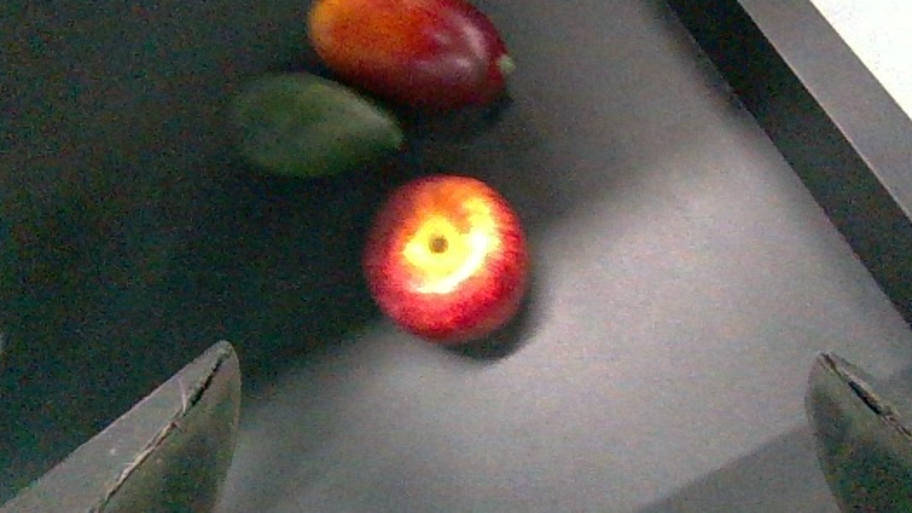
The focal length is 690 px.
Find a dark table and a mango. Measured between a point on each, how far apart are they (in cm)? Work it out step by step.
Dark table: pixel (674, 312), depth: about 33.4 cm
Mango: pixel (407, 42), depth: about 35.1 cm
Difference in the image plane: about 18.8 cm
Depth difference = 35.1 - 33.4 = 1.7 cm
Straight-line distance = sqrt(difference in the image plane^2 + depth difference^2) = sqrt(18.8^2 + 1.7^2) = 18.9 cm
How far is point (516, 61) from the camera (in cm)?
38.9
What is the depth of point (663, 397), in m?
0.32
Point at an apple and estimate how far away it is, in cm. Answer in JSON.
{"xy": [443, 257], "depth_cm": 30.9}
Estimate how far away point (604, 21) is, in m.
0.39
